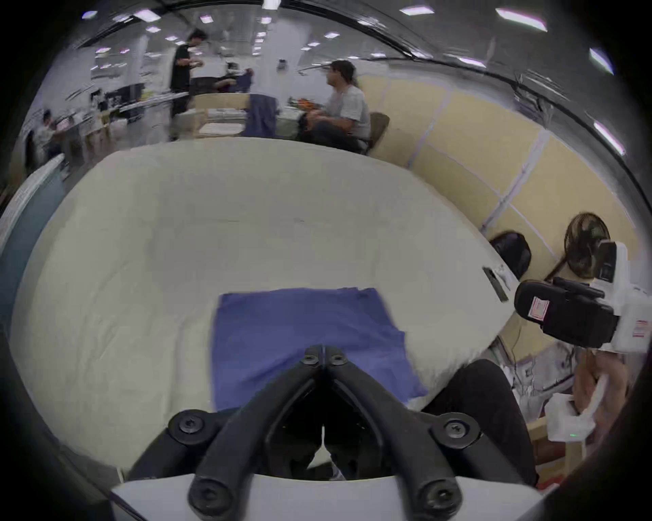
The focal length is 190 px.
Q: Determine the distance from pixel column 458, row 122 to pixel column 414, row 326. Report lengths in centimeters. Answer in JSON.
A: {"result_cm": 182.1}
Q: What is the distance between the camera and pixel column 386, row 142 (centimeters)? Answer in JSON.
A: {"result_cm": 194.0}
Q: what depth is pixel column 371, row 288 at
Report lengths in centimeters. Answer in JSON.
A: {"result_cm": 37.4}
Q: From where this photo was taken, how far away is pixel column 258, row 207 (centimeters)? Answer in JSON.
A: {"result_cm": 44.4}
Q: Which is at less depth: pixel column 458, row 122 or pixel column 414, row 326? Answer in JSON.
A: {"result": "pixel column 414, row 326"}
Q: please estimate depth for pixel column 468, row 244
Report lengths in centimeters. Answer in JSON.
A: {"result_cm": 71.8}
